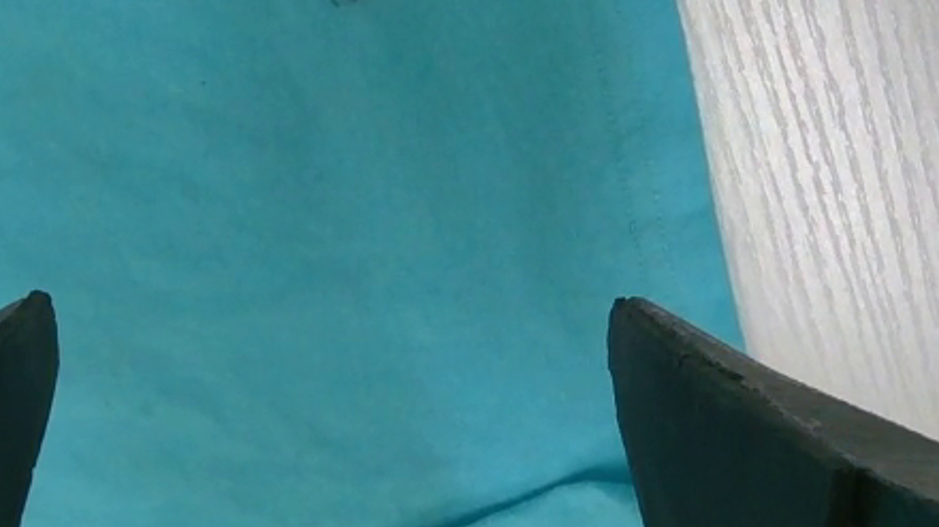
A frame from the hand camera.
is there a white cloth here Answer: no
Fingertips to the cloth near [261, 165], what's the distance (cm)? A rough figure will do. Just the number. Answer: 8
